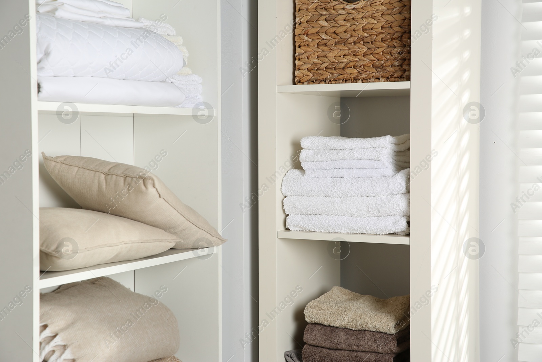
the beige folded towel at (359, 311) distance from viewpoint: 176.5 cm.
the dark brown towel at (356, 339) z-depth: 173.4 cm.
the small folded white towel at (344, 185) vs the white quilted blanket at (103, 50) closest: The white quilted blanket.
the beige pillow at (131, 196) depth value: 155.5 cm.
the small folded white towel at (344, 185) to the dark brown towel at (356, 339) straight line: 35.7 cm.
